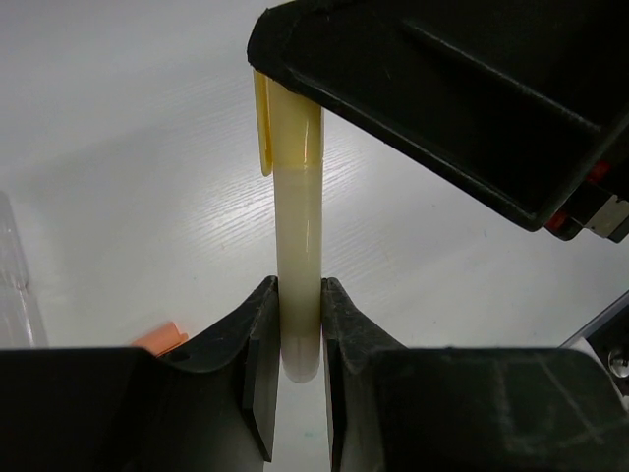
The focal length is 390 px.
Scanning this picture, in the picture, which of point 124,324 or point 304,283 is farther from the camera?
point 124,324

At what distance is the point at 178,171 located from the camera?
36.0 centimetres

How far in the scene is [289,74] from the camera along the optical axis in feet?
0.299

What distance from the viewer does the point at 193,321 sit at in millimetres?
331

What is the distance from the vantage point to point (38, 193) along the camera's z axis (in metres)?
0.327

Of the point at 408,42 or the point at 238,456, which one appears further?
the point at 408,42

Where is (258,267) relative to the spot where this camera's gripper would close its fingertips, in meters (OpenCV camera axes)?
(-0.048, 0.008, 0.206)

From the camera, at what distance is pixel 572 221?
98 millimetres

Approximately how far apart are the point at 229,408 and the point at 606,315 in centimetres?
50.9

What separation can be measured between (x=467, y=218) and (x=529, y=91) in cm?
35.9

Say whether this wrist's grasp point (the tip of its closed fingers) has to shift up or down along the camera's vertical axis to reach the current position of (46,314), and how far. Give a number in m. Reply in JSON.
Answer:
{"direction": "down", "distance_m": 0.042}

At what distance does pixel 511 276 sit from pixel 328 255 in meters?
0.205

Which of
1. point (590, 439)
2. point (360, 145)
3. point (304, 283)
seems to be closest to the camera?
point (590, 439)

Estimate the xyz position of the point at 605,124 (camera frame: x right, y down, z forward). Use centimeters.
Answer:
(5.9, -2.4, 7.8)

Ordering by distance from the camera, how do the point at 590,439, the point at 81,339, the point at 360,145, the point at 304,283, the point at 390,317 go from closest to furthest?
the point at 590,439 < the point at 304,283 < the point at 81,339 < the point at 390,317 < the point at 360,145

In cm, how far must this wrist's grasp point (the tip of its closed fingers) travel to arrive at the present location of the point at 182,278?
22.0

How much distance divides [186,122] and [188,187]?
0.222ft

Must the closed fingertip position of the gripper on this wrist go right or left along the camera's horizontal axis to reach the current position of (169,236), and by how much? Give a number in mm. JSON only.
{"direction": "left", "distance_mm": 127}

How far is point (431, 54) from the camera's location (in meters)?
0.085

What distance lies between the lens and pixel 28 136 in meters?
0.337

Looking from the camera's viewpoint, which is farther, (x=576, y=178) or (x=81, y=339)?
(x=81, y=339)

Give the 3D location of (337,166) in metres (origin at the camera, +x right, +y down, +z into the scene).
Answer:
(0.021, -0.078, 0.399)

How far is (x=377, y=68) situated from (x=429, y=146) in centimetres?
2.2

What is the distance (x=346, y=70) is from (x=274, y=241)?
0.282 metres

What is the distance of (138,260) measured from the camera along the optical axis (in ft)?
1.092

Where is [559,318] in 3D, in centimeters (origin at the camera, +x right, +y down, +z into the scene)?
(26.4, 8.3, 41.5)

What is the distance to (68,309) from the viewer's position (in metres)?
0.312
